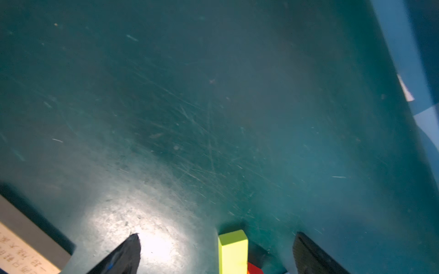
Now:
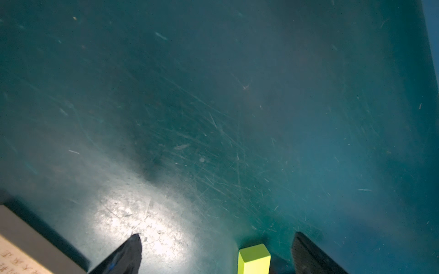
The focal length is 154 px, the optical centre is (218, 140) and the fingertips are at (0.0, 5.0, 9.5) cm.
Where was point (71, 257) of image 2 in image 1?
[56, 240]
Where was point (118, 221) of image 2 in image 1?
[100, 206]
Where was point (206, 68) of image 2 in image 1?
[174, 65]
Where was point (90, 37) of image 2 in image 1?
[70, 39]
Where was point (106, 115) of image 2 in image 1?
[85, 107]
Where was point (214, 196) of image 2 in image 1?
[189, 181]
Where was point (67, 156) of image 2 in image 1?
[51, 145]
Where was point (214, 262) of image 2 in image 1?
[195, 248]
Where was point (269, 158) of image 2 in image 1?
[241, 146]
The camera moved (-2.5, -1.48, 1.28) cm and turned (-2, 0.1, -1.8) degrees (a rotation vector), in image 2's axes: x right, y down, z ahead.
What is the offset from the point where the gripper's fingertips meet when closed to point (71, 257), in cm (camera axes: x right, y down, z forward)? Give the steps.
Same point in image 1: (56, 240)
Lens distortion: small
Corrected for the turn = (56, 240) rotated by (2, -0.1, 1.8) degrees = (56, 228)
Disparity in y = 228 - 257 = -29 px
Pixels from centre = 228 - 140 = 88 px
Depth = (focal length * move down - pixels from centre * move ahead) / disparity = (154 * (-1.48) - 88 * 1.28) / (-29) = (-227.92 - 112.64) / (-29) = -340.56 / (-29) = 11.7 cm
Right of the camera ≈ -11.3 cm
Down from the camera ≈ 8.3 cm
Offset = (right, down, depth) - fingertips = (-11.3, 8.3, 11.7) - (0.0, 5.0, 9.5) = (-11.3, 3.3, 2.2) cm
Would the fingertips close on that exact spot? no
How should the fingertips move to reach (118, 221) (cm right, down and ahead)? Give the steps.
Same point in image 1: (100, 206)
Lens distortion: small
Corrected for the turn = (100, 206) rotated by (2, -0.1, 1.8) degrees = (99, 196)
Disparity in y = 196 - 221 = -25 px
Pixels from centre = 196 - 140 = 56 px
Depth = (focal length * move down - pixels from centre * move ahead) / disparity = (154 * (-1.48) - 56 * 1.28) / (-25) = (-227.92 - 71.68) / (-25) = -299.6 / (-25) = 12.0 cm
Right of the camera ≈ -7.8 cm
Down from the camera ≈ 5.9 cm
Offset = (right, down, depth) - fingertips = (-7.8, 5.9, 12.0) - (0.0, 5.0, 9.5) = (-7.8, 0.9, 2.5) cm
Would the fingertips close on that exact spot? no
